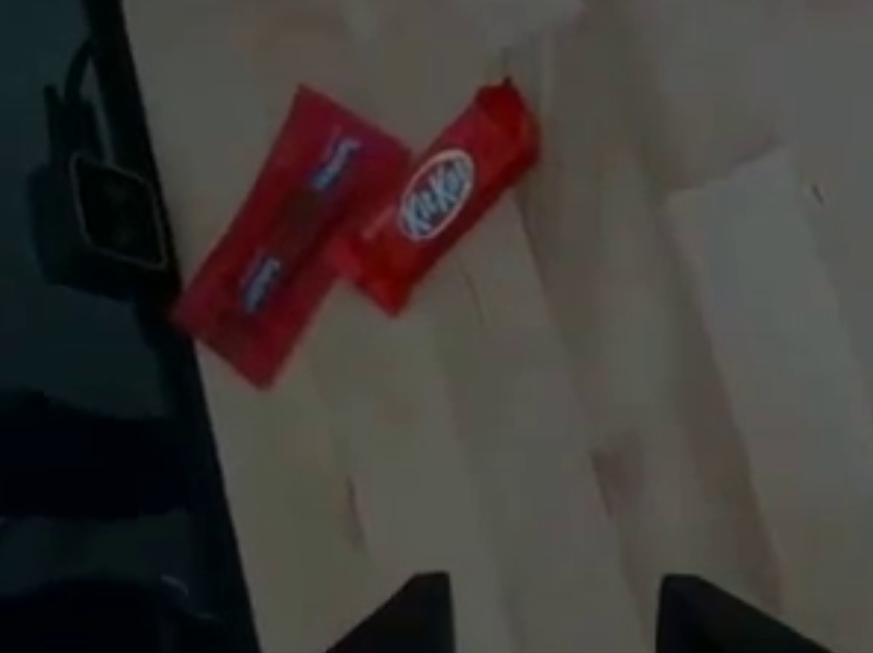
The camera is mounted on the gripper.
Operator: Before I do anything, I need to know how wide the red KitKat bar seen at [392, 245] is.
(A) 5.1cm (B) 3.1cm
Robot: (B) 3.1cm
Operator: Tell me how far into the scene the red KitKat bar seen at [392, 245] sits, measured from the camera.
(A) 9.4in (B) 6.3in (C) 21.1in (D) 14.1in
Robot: (D) 14.1in
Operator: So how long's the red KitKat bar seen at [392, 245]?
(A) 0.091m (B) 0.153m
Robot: (A) 0.091m
